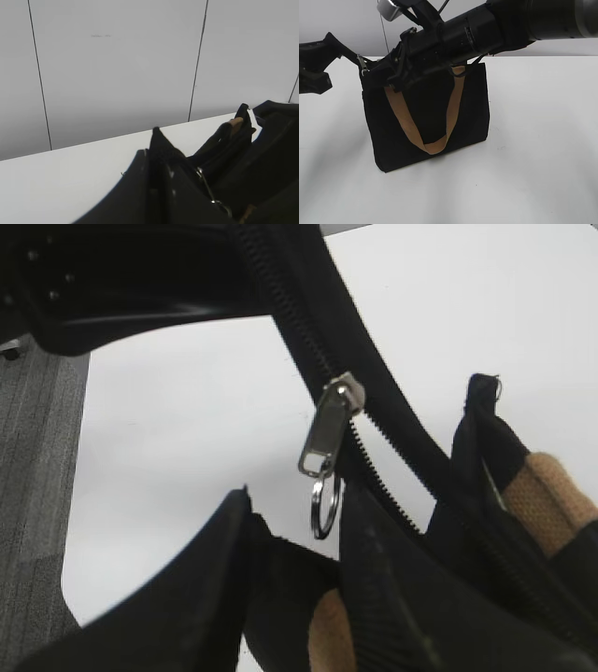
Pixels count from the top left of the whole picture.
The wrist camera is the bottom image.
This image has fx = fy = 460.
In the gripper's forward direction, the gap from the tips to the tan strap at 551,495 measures 0.016 metres.
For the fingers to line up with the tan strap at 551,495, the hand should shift 0.076 metres to the right.
